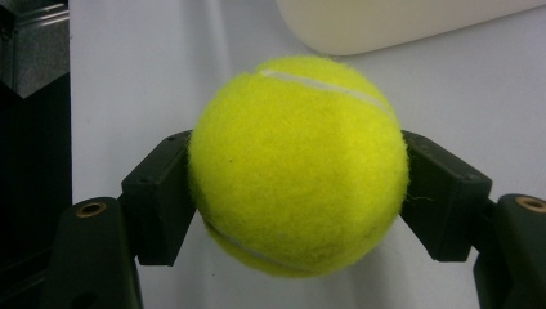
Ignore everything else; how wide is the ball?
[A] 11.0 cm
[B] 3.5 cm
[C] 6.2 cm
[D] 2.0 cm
C
